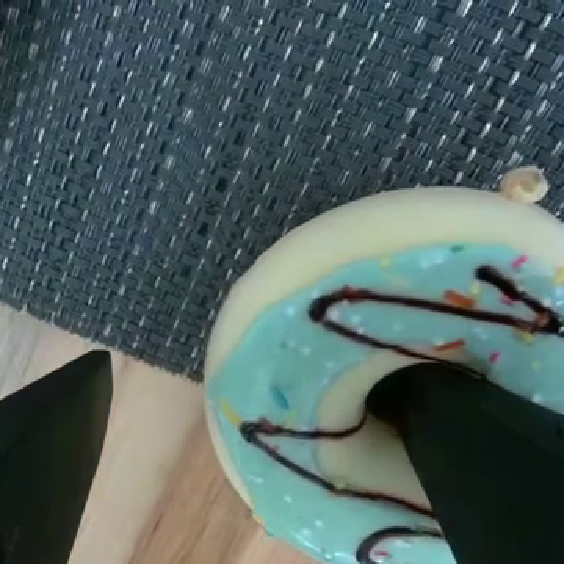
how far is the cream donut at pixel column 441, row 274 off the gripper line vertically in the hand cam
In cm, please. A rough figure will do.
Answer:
3 up
